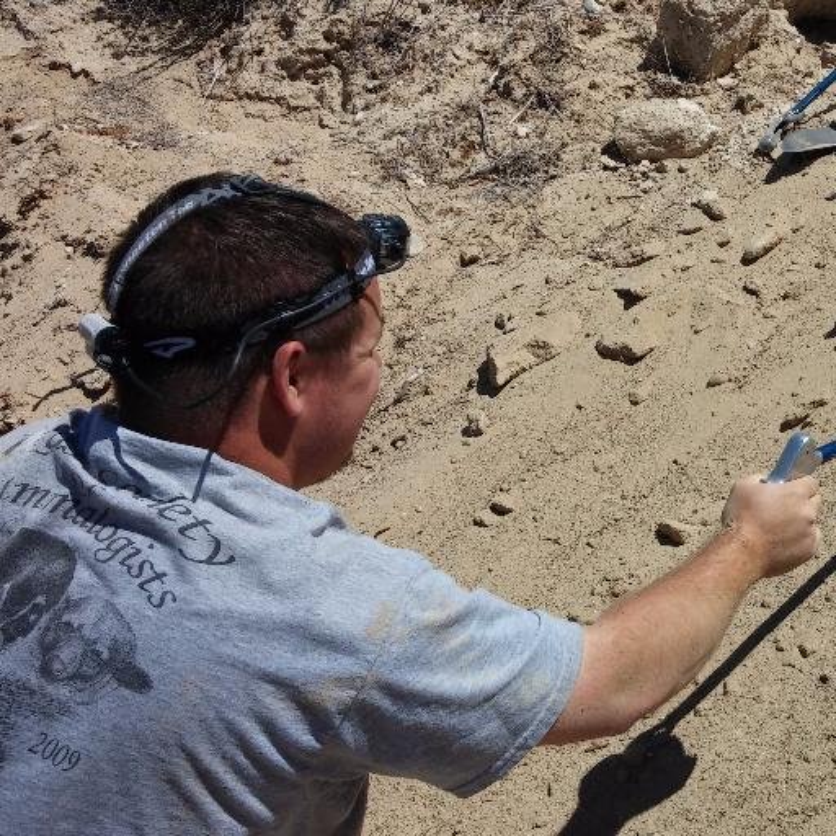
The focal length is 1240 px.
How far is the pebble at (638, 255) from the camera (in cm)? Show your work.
Endpoints: (612, 262), (663, 247)
Real size ~ 17.2 cm
Size in pixels = sqrt((663 - 612)**2 + (262 - 247)**2) = 53 px
Depth = focal length * real size / size in pixels = 1240 * 17.2 / 53 = 402.4 cm
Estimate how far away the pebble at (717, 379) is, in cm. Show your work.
Endpoints: (706, 383), (729, 379)
Real size ~ 6.6 cm
Size in pixels = sqrt((729 - 706)**2 + (383 - 379)**2) = 23 px
Depth = focal length * real size / size in pixels = 1240 * 6.6 / 23 = 355.8 cm
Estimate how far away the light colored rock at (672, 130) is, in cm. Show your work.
Endpoints: (613, 131), (718, 128)
Real size ~ 36.5 cm
Size in pixels = sqrt((718 - 613)**2 + (131 - 128)**2) = 105 px
Depth = focal length * real size / size in pixels = 1240 * 36.5 / 105 = 431.0 cm
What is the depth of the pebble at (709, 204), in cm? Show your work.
Endpoints: (704, 191), (719, 221)
Real size ~ 10.9 cm
Size in pixels = sqrt((719 - 704)**2 + (221 - 191)**2) = 34 px
Depth = focal length * real size / size in pixels = 1240 * 10.9 / 34 = 397.5 cm
